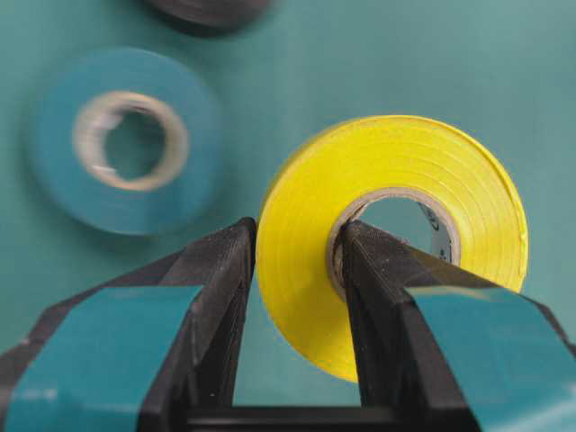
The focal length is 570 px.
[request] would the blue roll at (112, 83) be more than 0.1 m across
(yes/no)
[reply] No.
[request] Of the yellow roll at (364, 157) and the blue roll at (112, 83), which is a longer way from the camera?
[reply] The blue roll.
